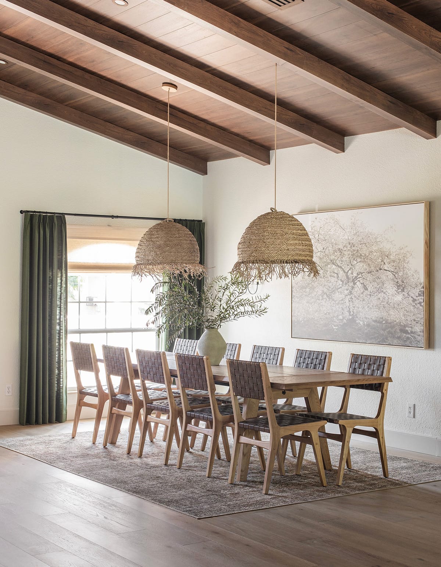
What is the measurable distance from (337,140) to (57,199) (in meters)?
3.14

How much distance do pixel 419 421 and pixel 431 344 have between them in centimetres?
71

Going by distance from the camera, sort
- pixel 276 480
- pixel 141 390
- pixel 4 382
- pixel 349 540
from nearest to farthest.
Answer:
1. pixel 349 540
2. pixel 276 480
3. pixel 141 390
4. pixel 4 382

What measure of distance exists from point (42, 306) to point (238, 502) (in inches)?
149

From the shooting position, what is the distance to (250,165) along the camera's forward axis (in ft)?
26.3

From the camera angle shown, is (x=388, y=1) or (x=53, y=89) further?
(x=53, y=89)

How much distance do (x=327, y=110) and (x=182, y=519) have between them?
3.91 m

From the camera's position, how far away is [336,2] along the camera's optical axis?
4137mm

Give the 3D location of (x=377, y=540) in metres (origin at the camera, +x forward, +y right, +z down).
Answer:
(3.82, 0.87, 1.42)

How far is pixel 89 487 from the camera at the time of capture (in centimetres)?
485

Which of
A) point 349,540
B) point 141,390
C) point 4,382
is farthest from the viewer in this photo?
point 4,382

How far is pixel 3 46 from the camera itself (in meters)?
6.12

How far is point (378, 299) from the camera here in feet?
21.4

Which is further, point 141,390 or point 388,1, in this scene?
point 141,390

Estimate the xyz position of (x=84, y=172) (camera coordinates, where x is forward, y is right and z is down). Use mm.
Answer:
(7918, -1553, -1267)

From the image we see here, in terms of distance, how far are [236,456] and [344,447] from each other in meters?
0.79

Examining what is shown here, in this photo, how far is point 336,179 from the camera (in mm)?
7016

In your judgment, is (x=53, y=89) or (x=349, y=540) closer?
(x=349, y=540)

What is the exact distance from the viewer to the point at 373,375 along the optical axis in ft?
17.9

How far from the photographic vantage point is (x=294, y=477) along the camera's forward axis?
5215 millimetres

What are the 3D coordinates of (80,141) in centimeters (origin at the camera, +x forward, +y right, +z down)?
(791, -160, -163)

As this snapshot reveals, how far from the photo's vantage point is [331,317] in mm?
6980

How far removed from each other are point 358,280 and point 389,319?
508 millimetres
